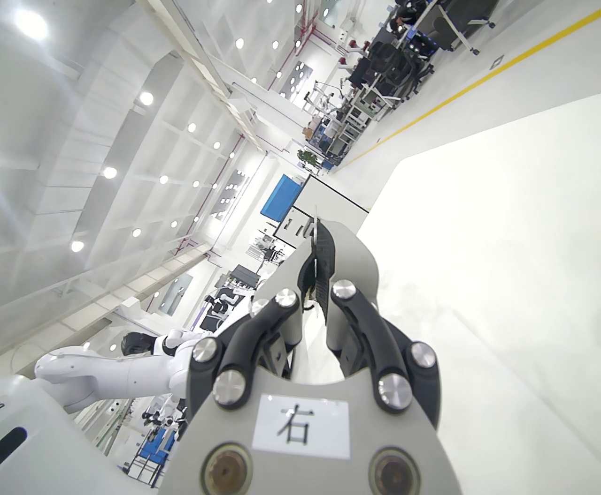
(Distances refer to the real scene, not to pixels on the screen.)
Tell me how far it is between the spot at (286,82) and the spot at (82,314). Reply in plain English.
About 7.33m, straight-line.
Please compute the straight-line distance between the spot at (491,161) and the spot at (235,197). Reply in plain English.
About 6.61m apart.
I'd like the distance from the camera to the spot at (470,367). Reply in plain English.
The depth is 0.21m.
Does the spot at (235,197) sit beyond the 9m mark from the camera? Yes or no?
no
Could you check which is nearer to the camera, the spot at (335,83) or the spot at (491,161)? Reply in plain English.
It looks like the spot at (491,161) is nearer.
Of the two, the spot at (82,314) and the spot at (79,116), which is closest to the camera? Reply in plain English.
Pretty sure it's the spot at (79,116).
